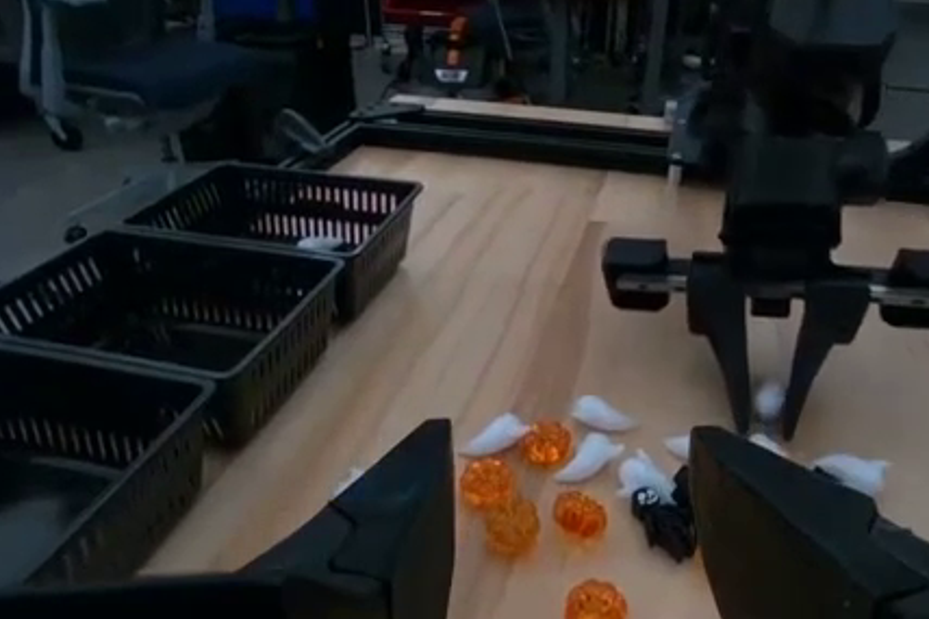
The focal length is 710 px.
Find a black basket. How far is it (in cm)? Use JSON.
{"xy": [213, 311], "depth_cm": 41.0}
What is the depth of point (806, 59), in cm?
32.9
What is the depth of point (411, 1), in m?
2.965
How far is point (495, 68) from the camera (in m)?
2.402
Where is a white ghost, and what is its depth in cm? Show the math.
Pixel: (597, 450)
Edge pixels: (565, 483), (609, 438)
Apparent span = √((609 − 565)² + (483 − 438)²) = 63 px
Real span ≈ 3.0 cm
Depth = focal length × real span / apparent span = 710 × 3.0 / 63 = 33.8 cm
